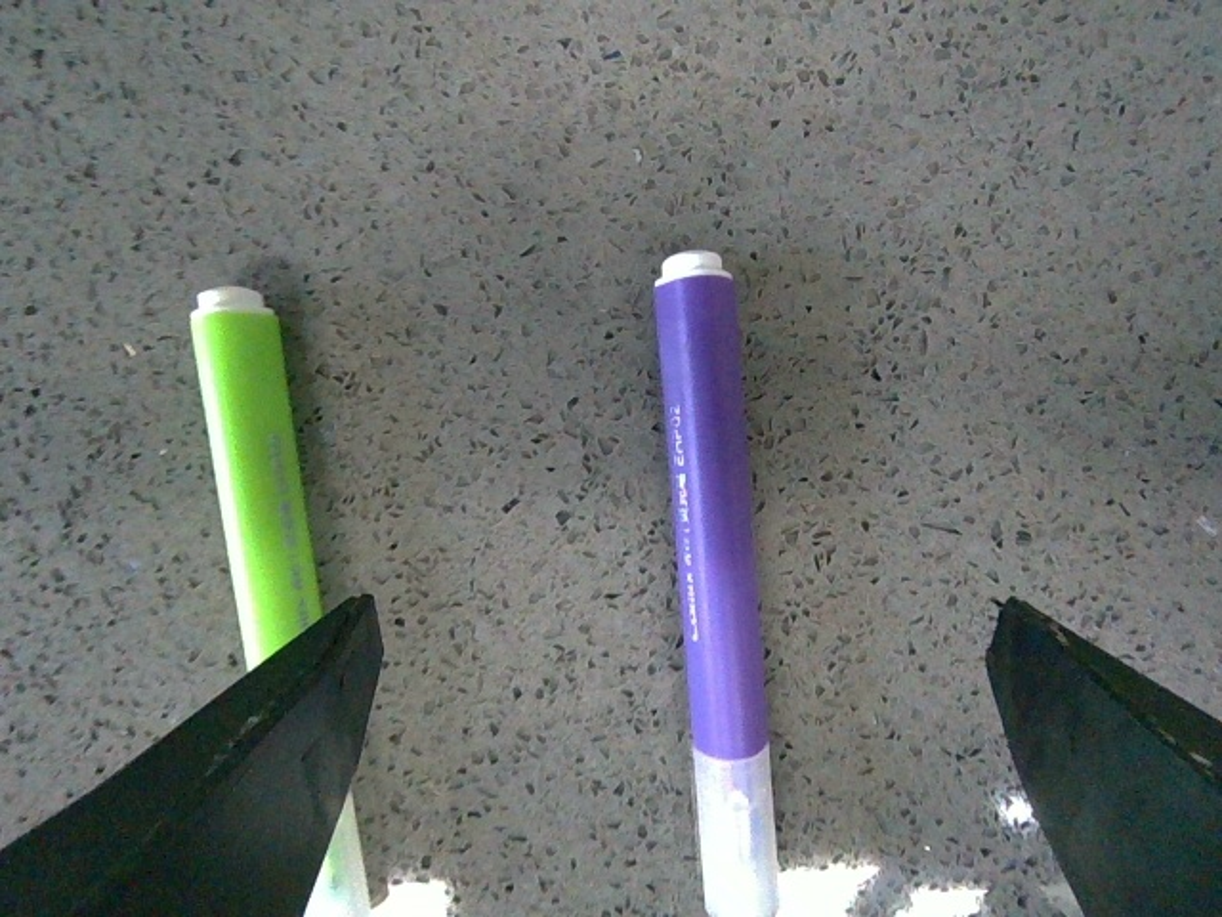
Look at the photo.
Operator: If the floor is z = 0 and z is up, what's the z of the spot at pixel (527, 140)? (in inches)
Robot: about 0.0 in
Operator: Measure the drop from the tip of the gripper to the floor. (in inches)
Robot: about 2.0 in
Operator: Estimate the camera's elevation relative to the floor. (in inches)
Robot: about 6.0 in
